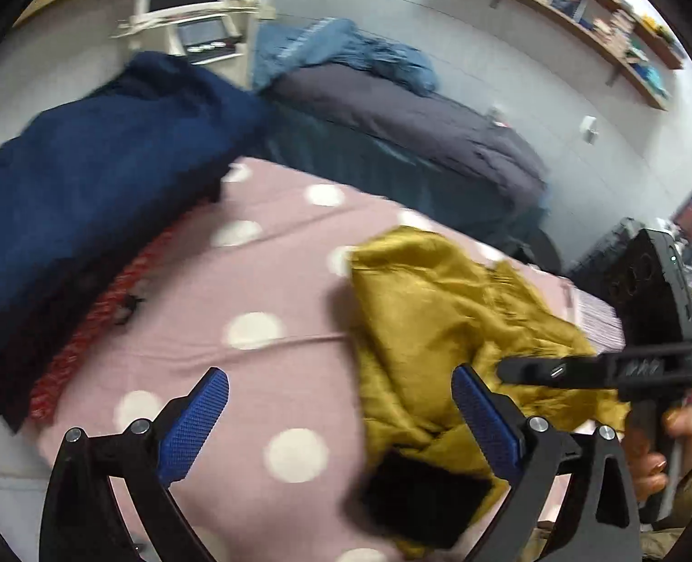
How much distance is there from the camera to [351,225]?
531 millimetres

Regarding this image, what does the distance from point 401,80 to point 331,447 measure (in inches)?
61.77

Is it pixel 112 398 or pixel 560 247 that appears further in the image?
pixel 560 247

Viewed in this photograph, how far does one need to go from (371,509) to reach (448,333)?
0.27m

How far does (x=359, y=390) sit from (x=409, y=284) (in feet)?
0.54

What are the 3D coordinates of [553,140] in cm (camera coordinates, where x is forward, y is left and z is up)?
(104.4, -111.3, 75.3)

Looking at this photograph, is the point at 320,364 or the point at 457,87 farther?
the point at 457,87

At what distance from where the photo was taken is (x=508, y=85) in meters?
1.03

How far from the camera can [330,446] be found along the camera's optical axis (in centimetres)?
32.2

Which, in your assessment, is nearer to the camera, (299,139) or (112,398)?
(112,398)

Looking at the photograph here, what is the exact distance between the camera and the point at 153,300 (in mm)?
366

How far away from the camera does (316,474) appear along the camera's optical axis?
29.3cm

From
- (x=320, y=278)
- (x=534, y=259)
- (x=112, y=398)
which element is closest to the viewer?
(x=112, y=398)

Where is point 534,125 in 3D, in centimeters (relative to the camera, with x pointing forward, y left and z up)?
(107.7, -101.5, 83.8)

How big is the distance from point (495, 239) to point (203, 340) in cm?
104.6

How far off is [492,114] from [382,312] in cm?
149.5

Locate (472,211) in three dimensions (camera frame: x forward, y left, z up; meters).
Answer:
(0.976, -0.485, 0.268)

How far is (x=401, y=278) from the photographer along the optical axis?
0.40 m

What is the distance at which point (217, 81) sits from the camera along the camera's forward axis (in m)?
0.32

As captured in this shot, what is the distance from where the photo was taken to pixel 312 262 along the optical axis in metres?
0.47

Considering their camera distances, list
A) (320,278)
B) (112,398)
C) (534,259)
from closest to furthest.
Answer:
(112,398), (320,278), (534,259)

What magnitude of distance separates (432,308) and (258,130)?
361mm

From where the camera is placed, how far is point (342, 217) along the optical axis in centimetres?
53.7
